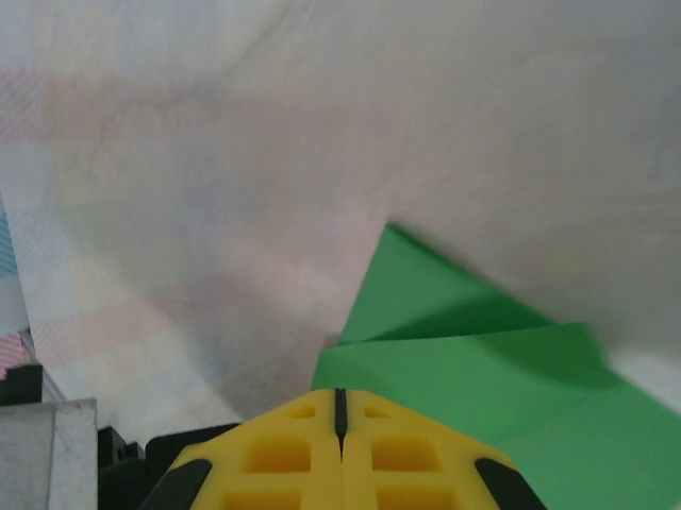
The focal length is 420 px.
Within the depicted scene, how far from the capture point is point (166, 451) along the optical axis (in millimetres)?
160

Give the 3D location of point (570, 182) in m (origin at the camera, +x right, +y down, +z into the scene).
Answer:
(0.055, -0.017, 0.096)

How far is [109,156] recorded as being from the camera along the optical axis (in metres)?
0.260

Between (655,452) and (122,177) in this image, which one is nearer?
(655,452)

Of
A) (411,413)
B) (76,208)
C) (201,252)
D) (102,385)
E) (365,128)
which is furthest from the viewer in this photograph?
(102,385)

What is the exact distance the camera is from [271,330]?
188mm

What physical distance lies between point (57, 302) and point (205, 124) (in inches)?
13.55

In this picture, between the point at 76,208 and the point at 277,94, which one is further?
the point at 76,208

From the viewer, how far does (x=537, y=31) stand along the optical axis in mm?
93

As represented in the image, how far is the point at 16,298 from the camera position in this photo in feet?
1.803

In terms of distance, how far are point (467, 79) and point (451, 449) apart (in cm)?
8.7

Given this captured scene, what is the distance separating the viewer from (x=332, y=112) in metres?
0.137

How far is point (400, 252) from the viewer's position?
0.432 feet

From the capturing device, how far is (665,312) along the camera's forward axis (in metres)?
0.090

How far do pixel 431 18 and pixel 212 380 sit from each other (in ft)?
0.685

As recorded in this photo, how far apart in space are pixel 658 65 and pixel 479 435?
104mm

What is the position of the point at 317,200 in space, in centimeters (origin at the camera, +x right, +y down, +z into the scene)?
(-0.6, -2.0, 15.1)
